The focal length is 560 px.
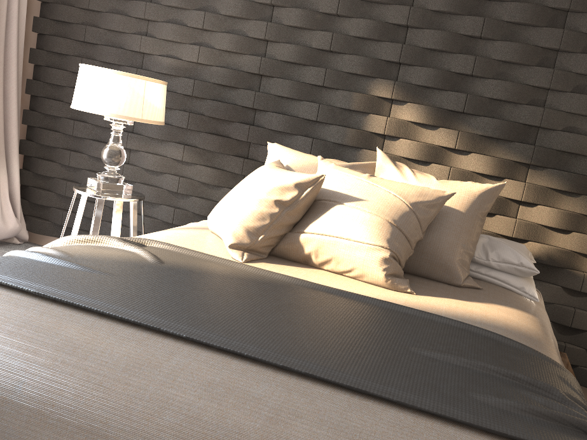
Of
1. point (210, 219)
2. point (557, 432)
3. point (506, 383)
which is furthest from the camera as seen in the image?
point (210, 219)

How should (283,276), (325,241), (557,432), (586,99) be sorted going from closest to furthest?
(557,432) → (283,276) → (325,241) → (586,99)

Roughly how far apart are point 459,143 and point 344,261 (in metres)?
1.22

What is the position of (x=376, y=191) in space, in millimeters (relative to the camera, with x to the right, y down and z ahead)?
(332, -116, 2224)

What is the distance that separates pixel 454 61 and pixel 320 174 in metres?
1.27

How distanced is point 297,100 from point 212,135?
1.84 ft

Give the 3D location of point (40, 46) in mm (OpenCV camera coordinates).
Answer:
(-1634, -1131, 3823)

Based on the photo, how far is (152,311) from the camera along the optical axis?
1475mm

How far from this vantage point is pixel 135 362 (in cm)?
130

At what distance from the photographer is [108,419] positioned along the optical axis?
1.19 meters

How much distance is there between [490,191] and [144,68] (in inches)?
89.9

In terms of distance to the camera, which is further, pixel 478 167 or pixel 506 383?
pixel 478 167

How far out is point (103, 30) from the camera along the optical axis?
3.63 m

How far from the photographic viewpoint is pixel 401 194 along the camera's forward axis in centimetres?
222

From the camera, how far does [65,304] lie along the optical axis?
151cm

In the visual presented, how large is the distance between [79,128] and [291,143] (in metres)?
1.43

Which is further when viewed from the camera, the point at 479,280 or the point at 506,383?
the point at 479,280

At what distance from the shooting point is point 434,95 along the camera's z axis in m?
3.00

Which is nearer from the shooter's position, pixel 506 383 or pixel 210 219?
pixel 506 383

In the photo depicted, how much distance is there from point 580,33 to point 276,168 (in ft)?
5.63

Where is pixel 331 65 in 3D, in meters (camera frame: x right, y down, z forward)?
(0.22, -0.88, 3.18)

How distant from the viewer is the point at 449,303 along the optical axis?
204 cm

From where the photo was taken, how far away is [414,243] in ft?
7.24
